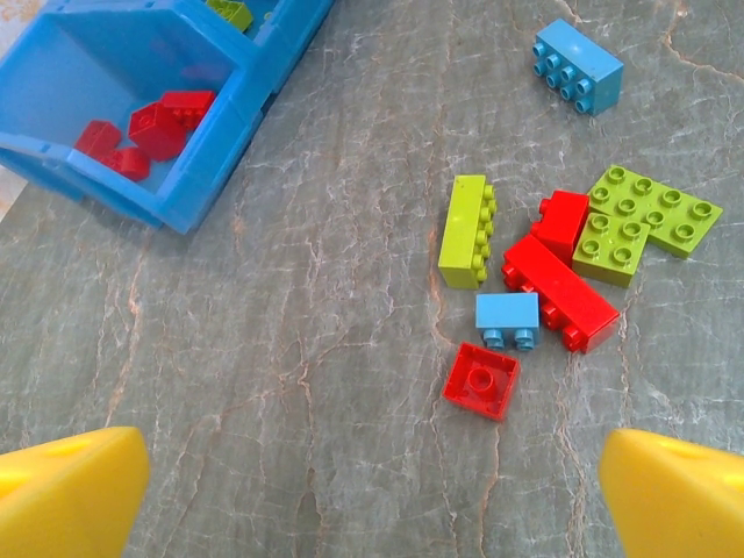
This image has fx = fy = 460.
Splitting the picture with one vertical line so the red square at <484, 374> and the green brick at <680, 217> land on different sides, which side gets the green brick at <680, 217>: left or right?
right
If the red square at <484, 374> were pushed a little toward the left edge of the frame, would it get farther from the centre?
no
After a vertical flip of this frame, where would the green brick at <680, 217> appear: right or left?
right
